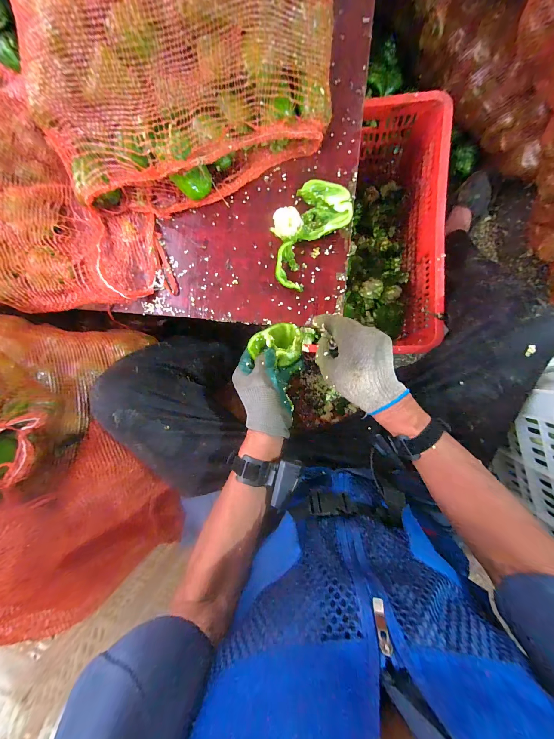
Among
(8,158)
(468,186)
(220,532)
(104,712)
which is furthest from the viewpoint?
(468,186)

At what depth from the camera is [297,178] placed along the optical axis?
49.9 centimetres

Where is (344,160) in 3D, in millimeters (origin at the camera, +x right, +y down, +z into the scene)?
(123, -382, 487)

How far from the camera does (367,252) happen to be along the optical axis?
0.743 m

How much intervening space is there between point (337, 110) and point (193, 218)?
33.0 cm

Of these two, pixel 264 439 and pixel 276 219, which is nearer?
pixel 264 439

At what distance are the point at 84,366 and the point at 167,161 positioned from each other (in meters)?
0.397

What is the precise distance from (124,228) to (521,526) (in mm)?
774

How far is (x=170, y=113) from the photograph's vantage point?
420 millimetres

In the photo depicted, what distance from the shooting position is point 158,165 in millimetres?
443

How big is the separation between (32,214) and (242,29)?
45.8 centimetres

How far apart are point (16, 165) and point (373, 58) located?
35.05 inches

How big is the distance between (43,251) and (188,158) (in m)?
0.319

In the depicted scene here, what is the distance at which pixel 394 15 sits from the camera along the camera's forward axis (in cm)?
64.2

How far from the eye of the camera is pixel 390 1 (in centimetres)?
63.0

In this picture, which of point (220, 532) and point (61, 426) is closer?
point (220, 532)

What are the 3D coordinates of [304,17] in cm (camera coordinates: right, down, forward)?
(4.1, -53.0, 40.2)

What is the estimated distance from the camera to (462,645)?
0.673ft

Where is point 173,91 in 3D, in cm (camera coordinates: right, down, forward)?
(-16.2, -43.5, 41.7)

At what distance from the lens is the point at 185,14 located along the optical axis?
374 mm

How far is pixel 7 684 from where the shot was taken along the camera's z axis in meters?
0.430

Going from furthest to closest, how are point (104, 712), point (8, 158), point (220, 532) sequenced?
point (8, 158), point (220, 532), point (104, 712)

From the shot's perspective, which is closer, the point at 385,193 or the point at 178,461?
the point at 178,461
